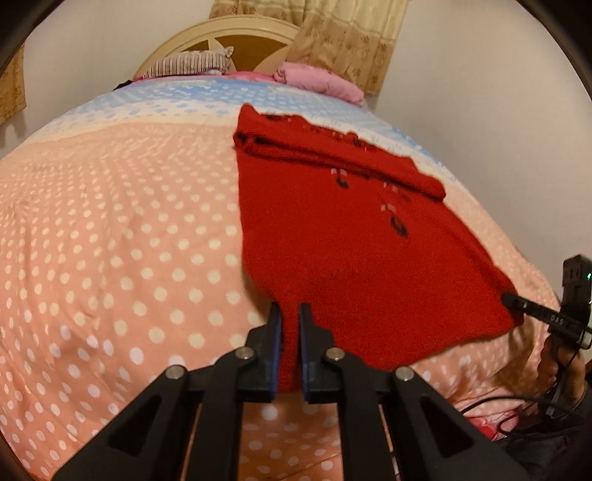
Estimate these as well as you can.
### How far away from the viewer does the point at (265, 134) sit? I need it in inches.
10.8 inches.

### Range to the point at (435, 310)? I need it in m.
0.161 meters.

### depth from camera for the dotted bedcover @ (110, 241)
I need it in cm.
14.1 centimeters.

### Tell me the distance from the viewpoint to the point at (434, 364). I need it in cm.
13.9 centimeters.

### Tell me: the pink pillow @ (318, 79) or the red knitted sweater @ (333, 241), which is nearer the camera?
The red knitted sweater.

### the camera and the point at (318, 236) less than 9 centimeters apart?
Nope.

